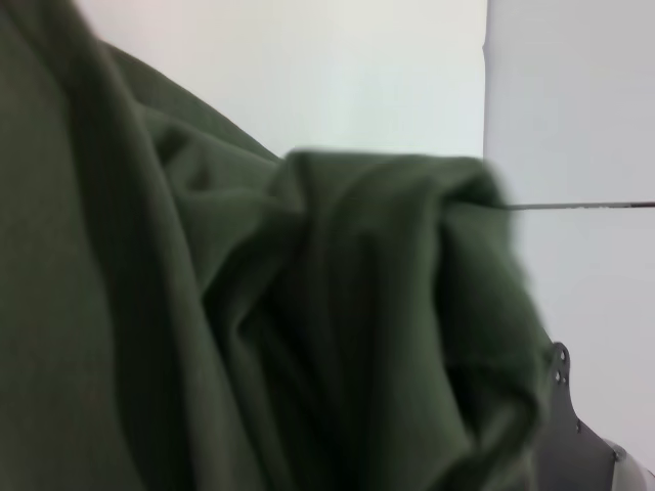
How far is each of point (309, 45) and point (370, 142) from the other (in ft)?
0.32

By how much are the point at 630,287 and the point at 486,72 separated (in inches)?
11.43

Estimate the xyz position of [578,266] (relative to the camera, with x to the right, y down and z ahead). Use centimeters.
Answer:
(27.7, 1.8, 67.5)

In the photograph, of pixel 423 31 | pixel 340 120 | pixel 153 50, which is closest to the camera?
pixel 153 50

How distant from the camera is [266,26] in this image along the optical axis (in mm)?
289

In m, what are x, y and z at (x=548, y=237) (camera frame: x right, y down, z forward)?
(0.250, -0.013, 0.690)

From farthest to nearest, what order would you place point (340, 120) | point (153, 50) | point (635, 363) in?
point (635, 363) → point (340, 120) → point (153, 50)

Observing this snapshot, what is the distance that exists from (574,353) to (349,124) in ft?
1.42

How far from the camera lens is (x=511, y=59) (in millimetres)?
724

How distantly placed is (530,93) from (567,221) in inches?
5.98

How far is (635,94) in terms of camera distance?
26.04 inches

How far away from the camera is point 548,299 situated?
687 millimetres

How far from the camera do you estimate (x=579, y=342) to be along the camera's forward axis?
0.67 m

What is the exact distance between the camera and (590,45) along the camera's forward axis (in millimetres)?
686

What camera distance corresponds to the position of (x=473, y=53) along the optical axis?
0.68 meters

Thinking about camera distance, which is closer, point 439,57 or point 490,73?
point 439,57

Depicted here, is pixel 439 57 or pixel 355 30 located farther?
pixel 439 57

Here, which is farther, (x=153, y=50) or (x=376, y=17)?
(x=376, y=17)

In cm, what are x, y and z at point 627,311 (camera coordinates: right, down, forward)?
(31.8, 6.4, 65.2)

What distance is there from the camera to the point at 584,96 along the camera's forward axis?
0.68 m

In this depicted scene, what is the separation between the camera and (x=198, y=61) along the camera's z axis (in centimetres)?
24.3

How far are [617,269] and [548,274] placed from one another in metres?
0.07

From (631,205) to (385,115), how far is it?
359mm
